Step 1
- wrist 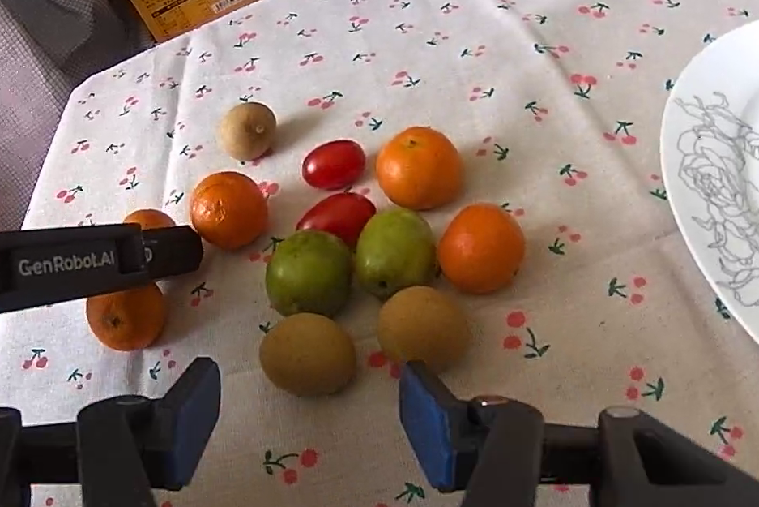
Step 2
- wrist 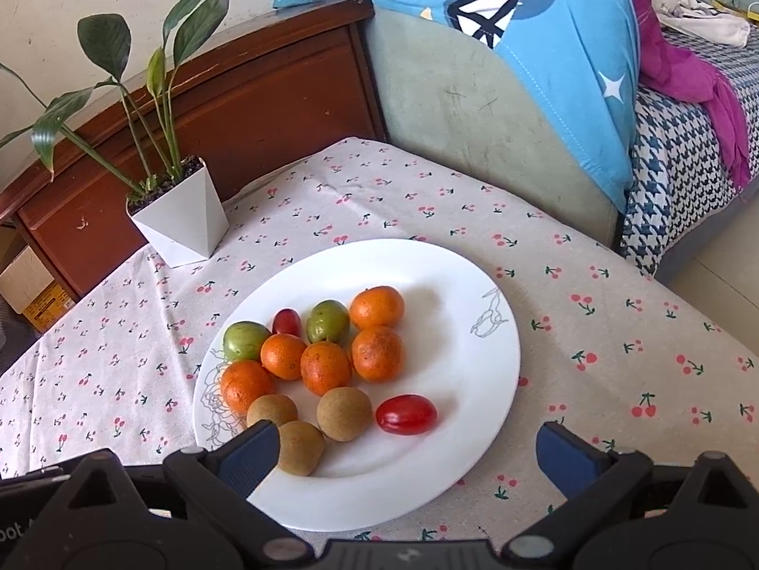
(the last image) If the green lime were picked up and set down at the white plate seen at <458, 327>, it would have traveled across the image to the right.
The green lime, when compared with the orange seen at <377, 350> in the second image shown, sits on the left.
